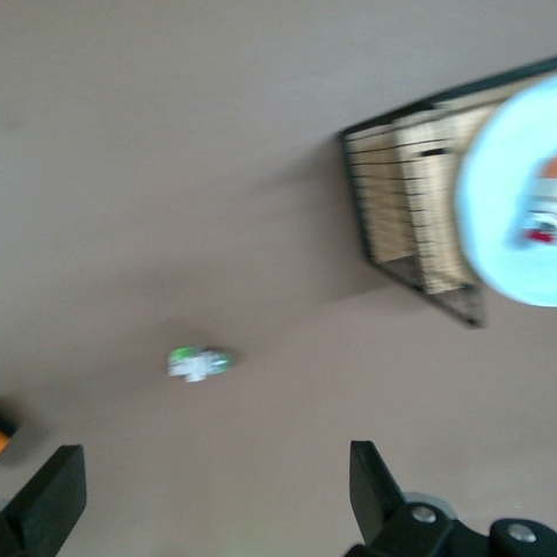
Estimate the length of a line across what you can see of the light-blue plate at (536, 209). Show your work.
Actual span ~ 17.3 cm
Endpoints: (536, 85), (536, 304)
Apparent span = 304 - 85 = 219 px
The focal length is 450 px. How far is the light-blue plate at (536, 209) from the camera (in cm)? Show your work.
Depth = focal length * actual span / apparent span = 450 * 17.3 / 219 = 35.5 cm
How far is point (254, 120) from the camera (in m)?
0.499
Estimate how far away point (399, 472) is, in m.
0.627
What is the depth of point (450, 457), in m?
0.625
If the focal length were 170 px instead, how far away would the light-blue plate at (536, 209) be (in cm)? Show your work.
Depth = focal length * actual span / apparent span = 170 * 17.3 / 219 = 13.4 cm
